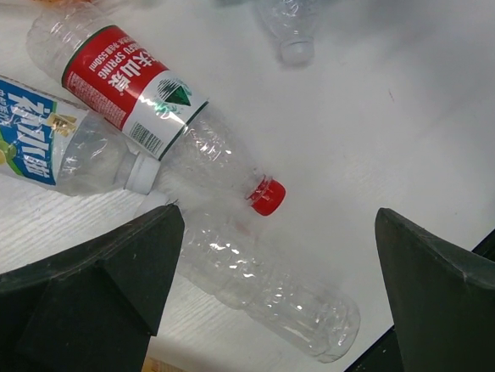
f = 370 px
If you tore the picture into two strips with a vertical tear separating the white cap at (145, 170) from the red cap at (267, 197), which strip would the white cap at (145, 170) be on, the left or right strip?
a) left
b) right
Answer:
a) left
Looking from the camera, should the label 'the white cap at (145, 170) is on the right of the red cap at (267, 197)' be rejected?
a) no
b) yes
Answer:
b) yes
